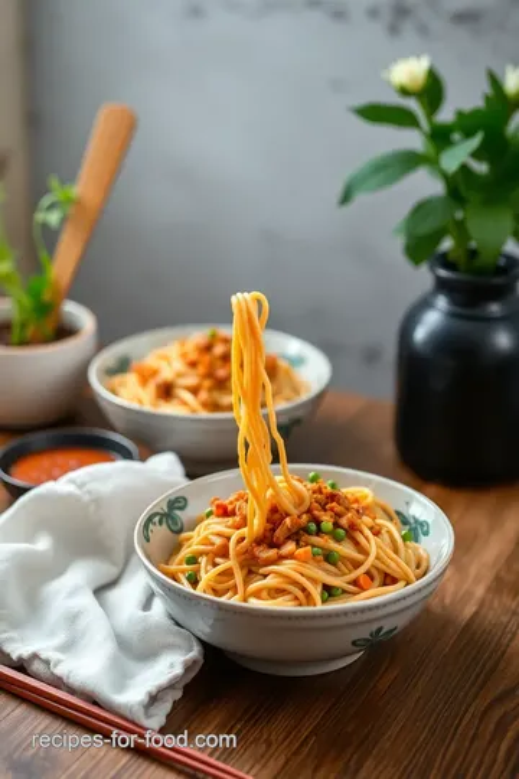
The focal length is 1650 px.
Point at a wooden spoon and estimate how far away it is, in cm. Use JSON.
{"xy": [91, 194], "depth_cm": 131.1}
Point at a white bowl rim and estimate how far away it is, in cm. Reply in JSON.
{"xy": [304, 610], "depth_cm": 88.9}
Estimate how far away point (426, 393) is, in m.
1.189
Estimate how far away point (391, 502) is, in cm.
105.1
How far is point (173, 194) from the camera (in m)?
1.701
